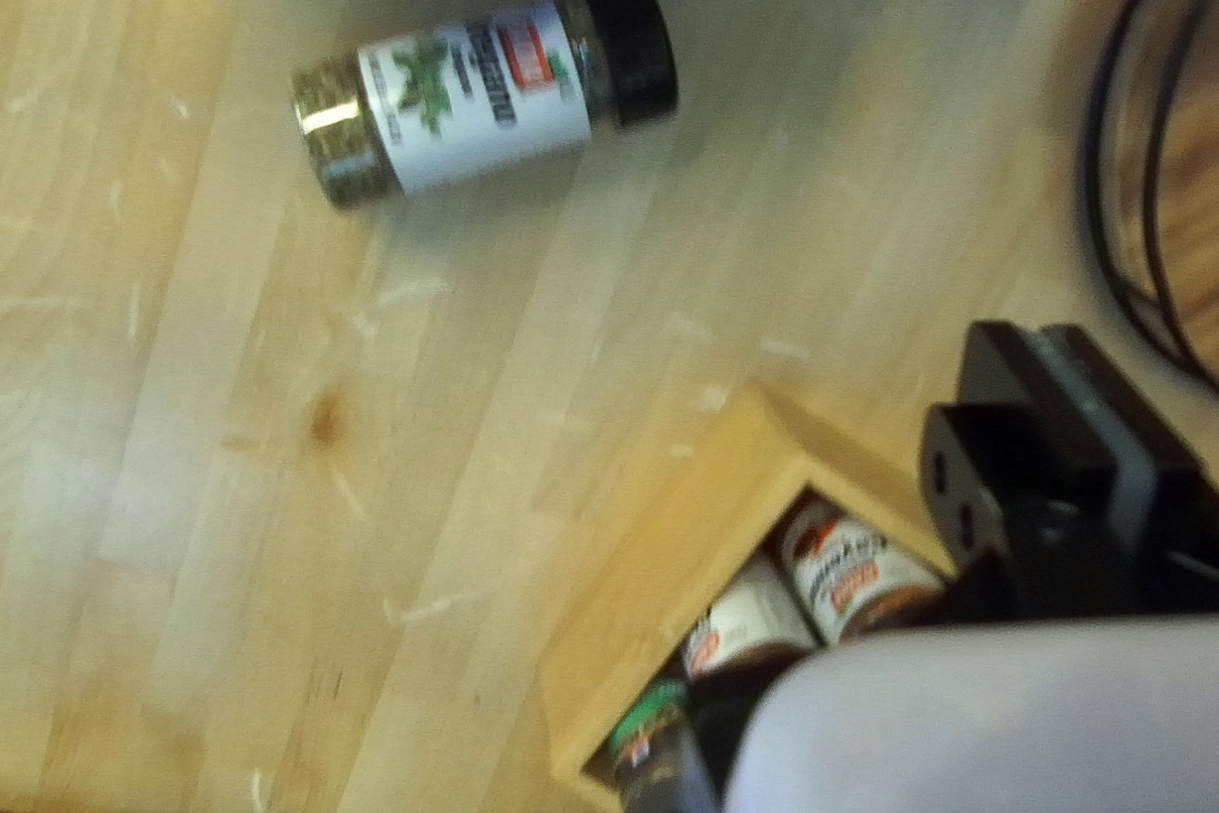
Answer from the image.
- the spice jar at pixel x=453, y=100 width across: 4.2 centimeters
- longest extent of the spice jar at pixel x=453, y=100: 10.9 centimeters
